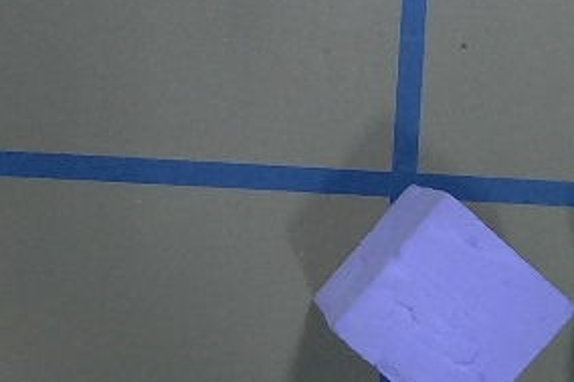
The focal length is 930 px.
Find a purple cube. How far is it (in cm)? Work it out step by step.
Location: (433, 300)
Edge pixels: (383, 373), (501, 239)
Size in pixels = √((501 - 383)² + (373 - 239)²) = 179 px
Real size ≈ 5.9 cm
Depth = focal length · real size / size in pixels = 930 · 5.9 / 179 = 30.7 cm
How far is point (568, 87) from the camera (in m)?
0.37
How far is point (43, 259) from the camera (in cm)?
36.4
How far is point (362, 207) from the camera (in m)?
0.37
